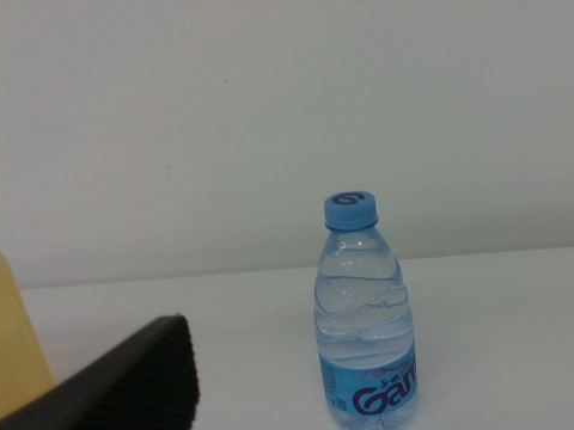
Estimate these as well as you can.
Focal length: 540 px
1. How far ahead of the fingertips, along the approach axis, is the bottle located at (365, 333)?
roughly 17.9 cm
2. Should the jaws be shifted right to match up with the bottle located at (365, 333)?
no
